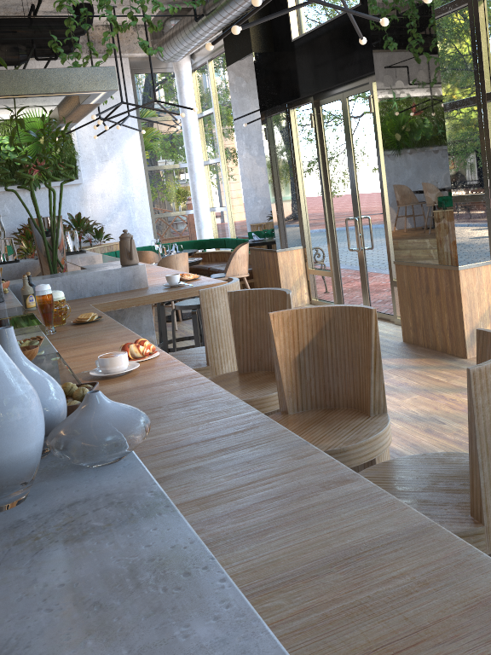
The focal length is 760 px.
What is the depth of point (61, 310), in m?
3.62
